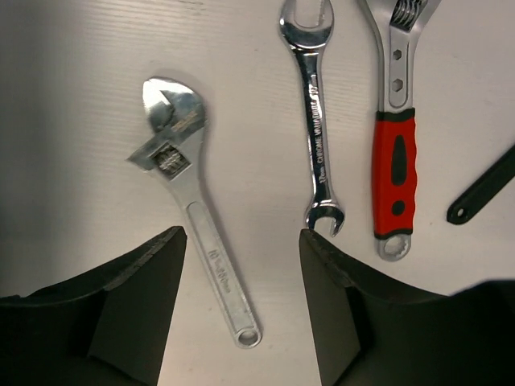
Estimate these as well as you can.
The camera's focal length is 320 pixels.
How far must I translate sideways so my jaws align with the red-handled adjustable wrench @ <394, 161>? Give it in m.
Looks like 0.113 meters right.
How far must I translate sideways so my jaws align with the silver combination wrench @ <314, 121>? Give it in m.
Looks like 0.049 meters right.
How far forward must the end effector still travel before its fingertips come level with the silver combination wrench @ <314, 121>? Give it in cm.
Approx. 11.0 centimeters.
